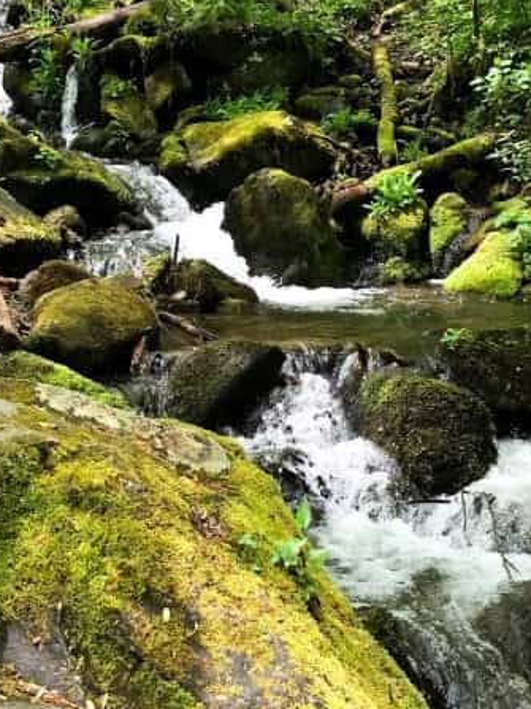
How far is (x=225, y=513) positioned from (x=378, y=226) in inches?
326

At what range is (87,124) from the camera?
13331 millimetres

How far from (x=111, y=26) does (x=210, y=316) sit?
682 cm

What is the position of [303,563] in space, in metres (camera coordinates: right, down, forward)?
(0.12, 0.68, 2.99)

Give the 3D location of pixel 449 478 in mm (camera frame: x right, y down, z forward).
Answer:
(1224, 824, 6159)

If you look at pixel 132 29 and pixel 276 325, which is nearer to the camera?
pixel 276 325

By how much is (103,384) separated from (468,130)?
731cm

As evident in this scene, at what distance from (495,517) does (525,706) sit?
1.67m

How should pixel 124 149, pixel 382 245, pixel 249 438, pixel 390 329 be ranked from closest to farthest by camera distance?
pixel 249 438 → pixel 390 329 → pixel 382 245 → pixel 124 149

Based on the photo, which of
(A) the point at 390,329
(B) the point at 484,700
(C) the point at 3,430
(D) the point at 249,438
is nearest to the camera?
(C) the point at 3,430

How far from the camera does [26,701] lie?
1999mm

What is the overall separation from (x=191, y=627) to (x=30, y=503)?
0.55 metres

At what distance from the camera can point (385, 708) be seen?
270cm

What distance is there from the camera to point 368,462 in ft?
21.1

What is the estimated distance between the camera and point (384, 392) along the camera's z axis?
665cm

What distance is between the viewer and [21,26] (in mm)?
14428

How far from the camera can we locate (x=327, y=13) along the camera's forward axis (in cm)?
1339

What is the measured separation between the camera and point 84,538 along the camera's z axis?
243 cm

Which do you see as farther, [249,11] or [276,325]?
[249,11]

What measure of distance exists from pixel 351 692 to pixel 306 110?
37.8 feet

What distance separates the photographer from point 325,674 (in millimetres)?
2397

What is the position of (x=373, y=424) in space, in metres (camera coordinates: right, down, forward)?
(0.77, 0.50, 6.58)

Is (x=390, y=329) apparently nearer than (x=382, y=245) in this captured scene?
Yes
